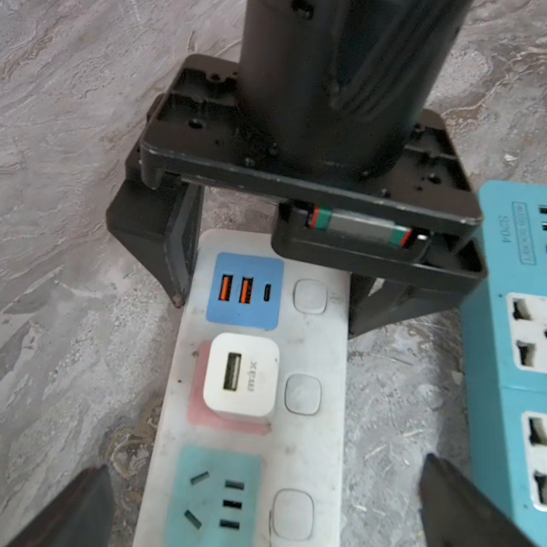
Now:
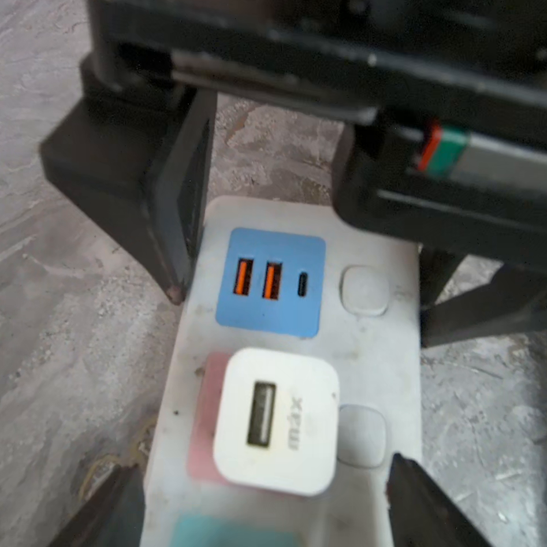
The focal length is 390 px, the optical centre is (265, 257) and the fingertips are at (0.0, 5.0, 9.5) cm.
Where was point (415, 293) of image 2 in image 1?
[346, 298]
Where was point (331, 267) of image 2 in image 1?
[287, 280]
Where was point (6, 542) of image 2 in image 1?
[54, 490]
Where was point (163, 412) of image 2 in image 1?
[171, 381]
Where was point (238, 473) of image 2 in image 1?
[217, 405]
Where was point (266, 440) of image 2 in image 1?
[234, 387]
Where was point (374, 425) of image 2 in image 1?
[313, 387]
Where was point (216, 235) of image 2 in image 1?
[206, 258]
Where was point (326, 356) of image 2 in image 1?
[279, 340]
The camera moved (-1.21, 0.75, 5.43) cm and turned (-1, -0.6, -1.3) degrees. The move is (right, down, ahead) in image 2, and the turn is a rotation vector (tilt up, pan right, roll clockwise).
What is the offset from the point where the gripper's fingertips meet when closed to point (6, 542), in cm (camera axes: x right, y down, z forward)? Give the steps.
Match in image 1: (54, 490)
Lens distortion: small
Without the rotation = (54, 490) rotated by (1, 0.6, 1.3) degrees = (56, 475)
Disparity in y = 475 - 542 = -67 px
Pixels from centre = 475 - 257 = 218 px
Depth = (focal length * move down - pixels from centre * move ahead) / disparity = (390 * 0.75 - 218 * 5.43) / (-67) = (292.5 - 1183.74) / (-67) = -891.24 / (-67) = 13.3 cm
Right of the camera ≈ -8.9 cm
Down from the camera ≈ 9.2 cm
Offset = (right, down, depth) - fingertips = (-8.9, 9.2, 13.3) - (0.0, 5.0, 9.5) = (-8.9, 4.2, 3.8) cm
Between the fingers? no
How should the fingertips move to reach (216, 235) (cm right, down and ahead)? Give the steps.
Match in image 1: (206, 258)
Lens distortion: small, but non-square pixels can throw off triangulation
Depth by eye ≈ 13.7 cm
Right of the camera = (x - centre x) * depth / focal length = (216 - 265) * 13.7 / 390 = -1.7 cm
Down from the camera = (y - centre y) * depth / focal length = (235 - 257) * 13.7 / 390 = -0.8 cm
Offset = (right, down, depth) - fingertips = (-1.7, -0.8, 13.7) - (0.0, 5.0, 9.5) = (-1.7, -5.8, 4.2) cm
Between the fingers? no
